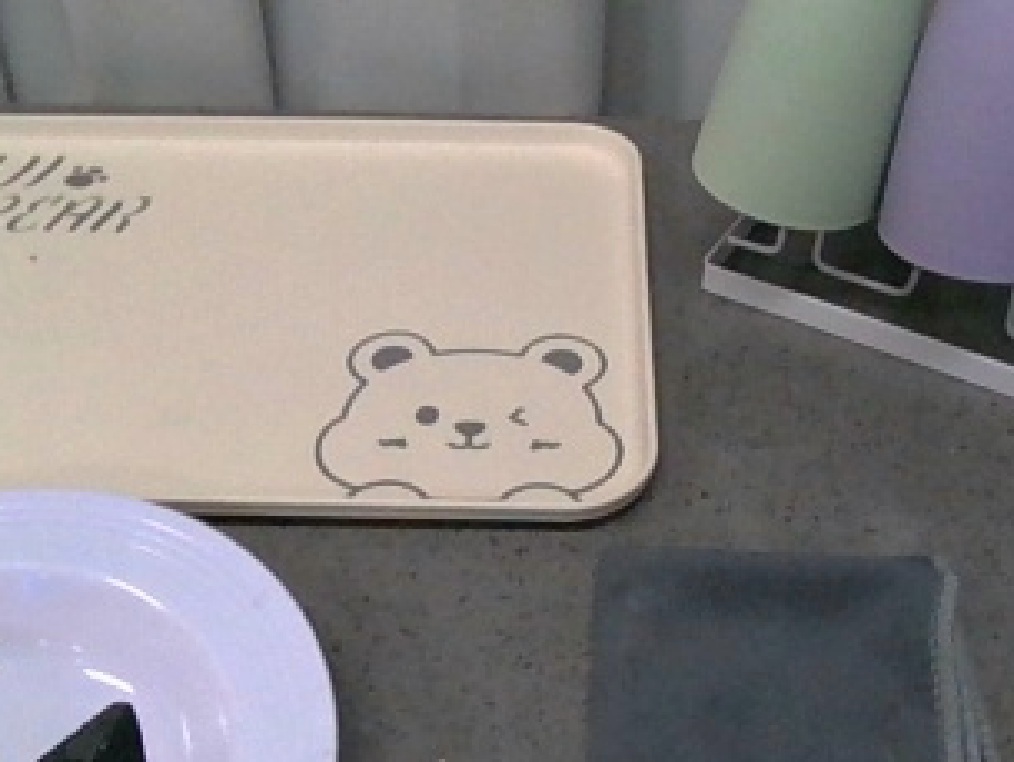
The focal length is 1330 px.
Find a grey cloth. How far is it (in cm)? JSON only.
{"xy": [796, 760], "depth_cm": 39.5}
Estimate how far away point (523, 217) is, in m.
0.63
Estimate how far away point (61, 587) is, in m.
0.42
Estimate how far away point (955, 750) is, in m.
0.40
